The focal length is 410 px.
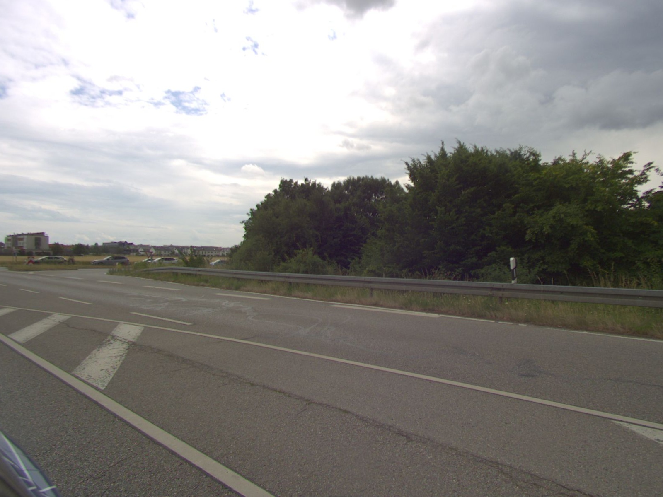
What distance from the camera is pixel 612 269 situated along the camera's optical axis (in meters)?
15.4

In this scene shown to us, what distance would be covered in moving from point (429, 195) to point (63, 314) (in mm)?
13734

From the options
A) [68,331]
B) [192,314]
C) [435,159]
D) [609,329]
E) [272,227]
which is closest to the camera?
[609,329]

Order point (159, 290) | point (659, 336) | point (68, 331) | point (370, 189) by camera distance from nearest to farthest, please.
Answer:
1. point (659, 336)
2. point (68, 331)
3. point (159, 290)
4. point (370, 189)

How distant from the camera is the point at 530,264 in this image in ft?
52.2

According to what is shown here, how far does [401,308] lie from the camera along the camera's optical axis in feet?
34.1

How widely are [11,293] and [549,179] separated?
2186 centimetres

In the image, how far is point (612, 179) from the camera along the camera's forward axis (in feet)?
52.4

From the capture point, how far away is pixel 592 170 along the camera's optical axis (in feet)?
49.3

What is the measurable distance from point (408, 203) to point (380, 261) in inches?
128

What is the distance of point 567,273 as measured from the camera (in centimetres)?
1489

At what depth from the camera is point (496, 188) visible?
58.5 feet

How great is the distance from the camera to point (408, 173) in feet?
66.0

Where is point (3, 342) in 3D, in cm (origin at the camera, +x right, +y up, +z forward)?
(-558, -156, 721)

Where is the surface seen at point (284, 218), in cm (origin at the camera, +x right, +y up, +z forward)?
(-294, 188, 2608)

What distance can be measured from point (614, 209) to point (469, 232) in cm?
519

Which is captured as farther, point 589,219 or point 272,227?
point 272,227

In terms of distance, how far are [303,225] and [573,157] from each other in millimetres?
14617

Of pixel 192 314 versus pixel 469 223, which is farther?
pixel 469 223

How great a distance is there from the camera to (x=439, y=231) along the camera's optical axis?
1694cm

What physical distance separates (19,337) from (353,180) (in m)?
33.8

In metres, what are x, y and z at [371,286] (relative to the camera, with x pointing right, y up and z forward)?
(1.18, -1.09, 12.06)

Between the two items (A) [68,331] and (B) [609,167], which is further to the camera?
(B) [609,167]
